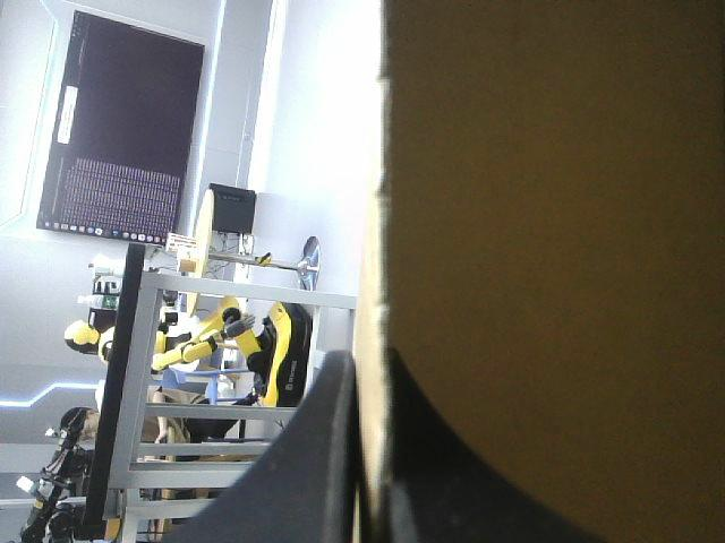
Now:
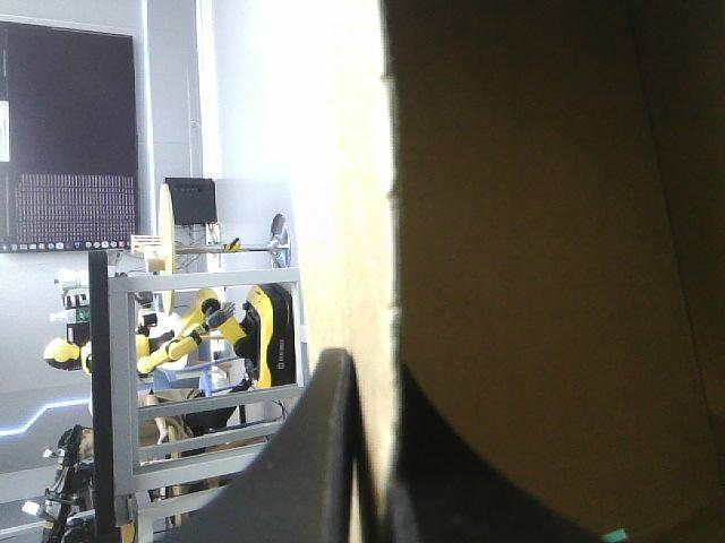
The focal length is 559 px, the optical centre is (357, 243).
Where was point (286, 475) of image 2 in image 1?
on the gripper
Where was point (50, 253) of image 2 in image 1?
[88, 237]
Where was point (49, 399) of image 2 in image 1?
[58, 379]
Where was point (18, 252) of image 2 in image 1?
[58, 231]
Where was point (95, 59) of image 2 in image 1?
[166, 61]
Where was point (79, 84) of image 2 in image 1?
[147, 82]
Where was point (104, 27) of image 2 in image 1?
[180, 33]
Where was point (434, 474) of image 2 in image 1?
on the gripper
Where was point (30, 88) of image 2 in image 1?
[100, 79]
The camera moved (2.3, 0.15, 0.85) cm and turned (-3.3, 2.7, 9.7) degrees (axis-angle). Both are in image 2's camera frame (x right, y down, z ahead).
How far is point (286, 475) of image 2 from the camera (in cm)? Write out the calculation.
Same point in image 1: it moves with the camera, so can't triangulate
Depth ≈ 7.3 cm
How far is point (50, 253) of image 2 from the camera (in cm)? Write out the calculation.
Same point in image 1: (88, 237)
Lens distortion: small
Without the rotation = (88, 237) rotated by (3.3, -2.7, -9.7) degrees = (55, 253)
Shift in x = 55 − 50 = 5 px, too small to triangulate
Depth ≈ 405.3 cm
